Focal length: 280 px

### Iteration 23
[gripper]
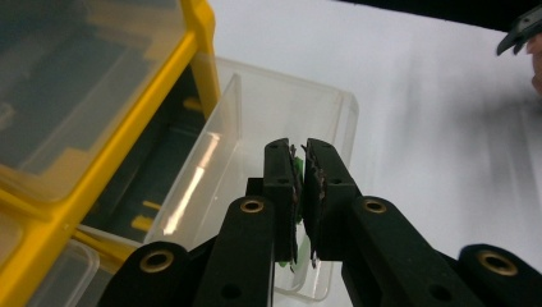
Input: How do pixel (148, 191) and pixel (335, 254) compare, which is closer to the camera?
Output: Pixel (335, 254)
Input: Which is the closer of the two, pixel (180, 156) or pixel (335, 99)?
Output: Pixel (335, 99)

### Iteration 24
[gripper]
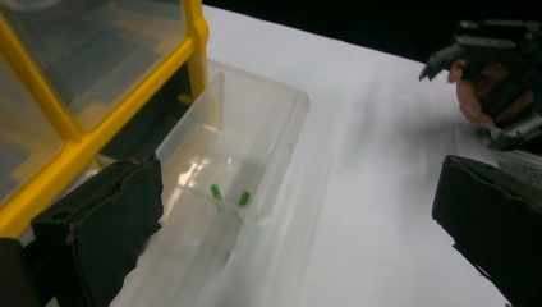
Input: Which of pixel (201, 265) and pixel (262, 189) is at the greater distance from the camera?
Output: Pixel (201, 265)
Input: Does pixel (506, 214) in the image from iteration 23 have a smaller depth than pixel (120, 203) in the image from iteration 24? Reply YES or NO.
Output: NO
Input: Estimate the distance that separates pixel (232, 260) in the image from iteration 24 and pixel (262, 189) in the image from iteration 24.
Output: 10.4 centimeters
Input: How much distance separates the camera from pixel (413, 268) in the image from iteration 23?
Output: 5.2 centimeters
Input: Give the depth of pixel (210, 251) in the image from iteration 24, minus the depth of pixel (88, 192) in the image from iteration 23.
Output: 12.5 centimeters
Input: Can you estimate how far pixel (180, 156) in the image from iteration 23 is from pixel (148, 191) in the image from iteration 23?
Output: 3.7 centimeters
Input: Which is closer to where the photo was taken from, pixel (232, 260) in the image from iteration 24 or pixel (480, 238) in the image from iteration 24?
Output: Pixel (480, 238) in the image from iteration 24
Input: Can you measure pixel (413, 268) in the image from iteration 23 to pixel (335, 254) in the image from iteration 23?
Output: 2.8 centimeters
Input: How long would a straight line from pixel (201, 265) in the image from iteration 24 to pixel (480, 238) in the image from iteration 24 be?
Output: 20.3 centimeters
